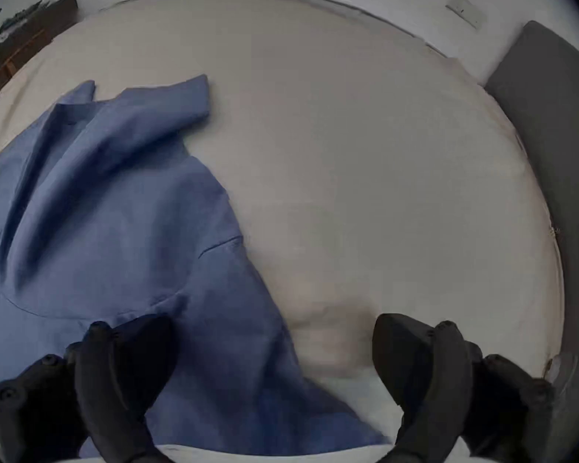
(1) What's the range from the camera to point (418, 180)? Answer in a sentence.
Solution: Point (418, 180) has a depth from the camera of 14.4 centimeters.
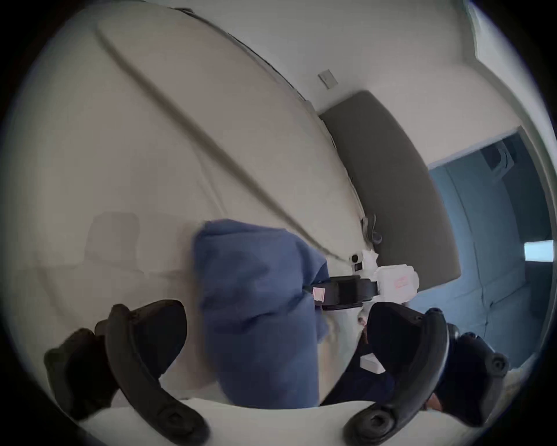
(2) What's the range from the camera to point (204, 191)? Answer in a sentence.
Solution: Point (204, 191) has a depth from the camera of 16.0 centimeters.
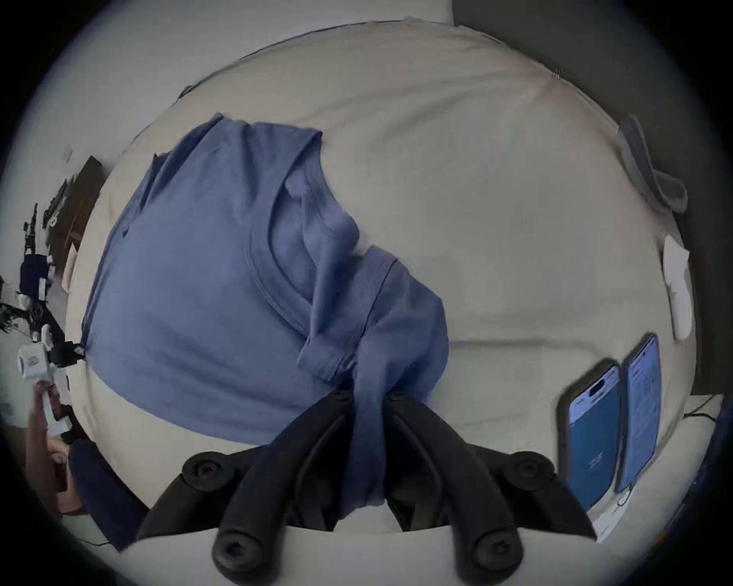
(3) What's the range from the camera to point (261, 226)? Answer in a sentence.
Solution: Point (261, 226) has a depth from the camera of 14.6 centimeters.
